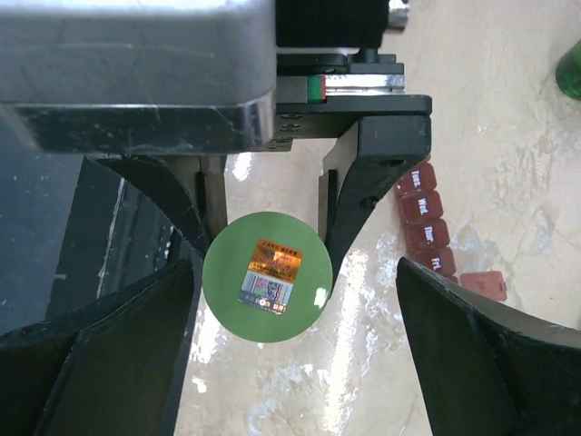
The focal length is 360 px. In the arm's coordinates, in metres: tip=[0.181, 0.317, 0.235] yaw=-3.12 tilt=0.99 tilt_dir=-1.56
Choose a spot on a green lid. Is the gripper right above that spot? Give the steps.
Green lid: at (267, 300)
Spot straight below the gripper: (294, 266)
Gap right in the picture ~ -0.010 m
Gap up in the picture ~ -0.013 m
Picture right, in the arm's axes = (cos(yaw), sin(yaw)) = (cos(-3.12), sin(-3.12)) = (-1.000, -0.022)
Picture up, in the arm's axes = (-sin(yaw), cos(yaw)) = (0.022, -1.000)
Move = gap right * picture right + gap up * picture up = -0.010 * (-1.000, -0.022) + (-0.013) * (0.022, -1.000) = (0.010, 0.013) m
New position = tip + move = (0.181, 0.317) + (0.010, 0.013) = (0.191, 0.330) m
Distance to move = sqrt(0.010**2 + 0.013**2) = 0.016 m
Lined up (within 0.02 m)? 0.016 < 0.02, so yes
